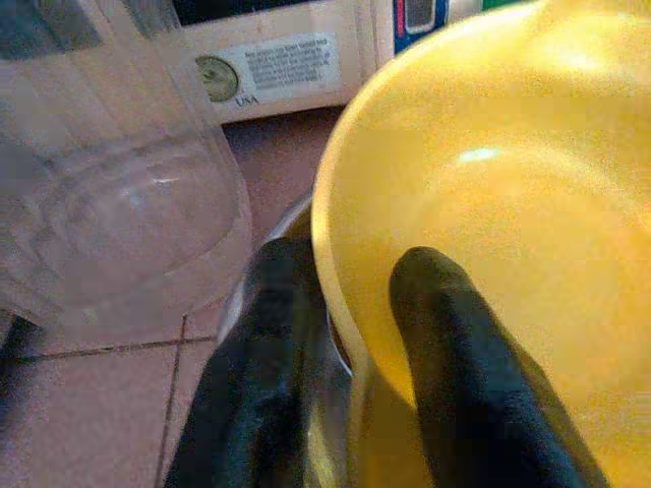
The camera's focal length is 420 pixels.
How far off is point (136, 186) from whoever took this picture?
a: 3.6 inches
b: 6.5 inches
b
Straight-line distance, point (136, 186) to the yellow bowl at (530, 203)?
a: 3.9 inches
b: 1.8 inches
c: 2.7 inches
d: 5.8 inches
d
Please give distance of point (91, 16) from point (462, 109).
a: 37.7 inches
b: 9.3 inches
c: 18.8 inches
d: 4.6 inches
d
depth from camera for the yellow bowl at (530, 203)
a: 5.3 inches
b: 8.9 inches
a
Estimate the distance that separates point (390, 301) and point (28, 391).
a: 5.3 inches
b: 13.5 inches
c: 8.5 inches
a
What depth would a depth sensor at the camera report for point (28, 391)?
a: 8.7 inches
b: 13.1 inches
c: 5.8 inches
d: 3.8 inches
c
